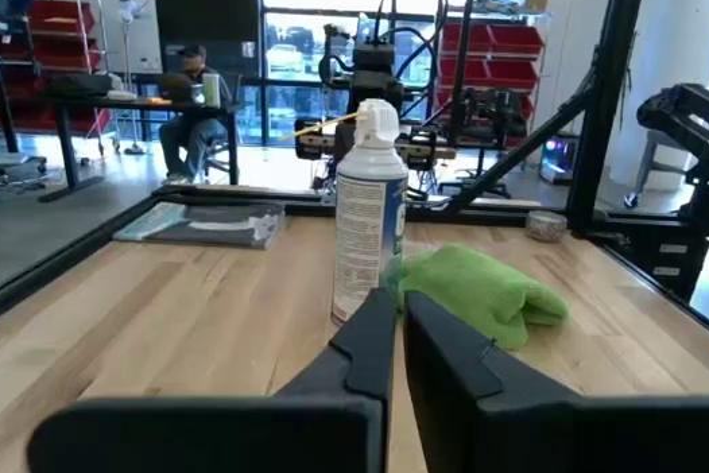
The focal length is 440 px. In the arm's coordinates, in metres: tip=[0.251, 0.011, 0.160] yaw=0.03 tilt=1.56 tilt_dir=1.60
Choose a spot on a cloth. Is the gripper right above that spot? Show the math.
Cloth: at (481, 289)
Where the gripper would land: below the image
Error right in the image ≈ 0.110 m
Error up in the image ≈ 0.272 m
Image right, in the arm's axes = (cos(yaw), sin(yaw)) = (cos(0.03), sin(0.03)) = (1.000, 0.030)
Image up, in the arm's axes = (-sin(yaw), cos(yaw)) = (-0.030, 1.000)
Move = error right * image right + error up * image up = 0.110 * (1.000, 0.030) + 0.272 * (-0.030, 1.000) = (0.102, 0.275) m
Goal = tip + move = (0.251, 0.011) + (0.102, 0.275) = (0.353, 0.286) m
Distance to move = sqrt(0.102^2 + 0.275^2) = 0.293 m
Lined up (within 0.02 m)? 0.293 >= 0.02, so no
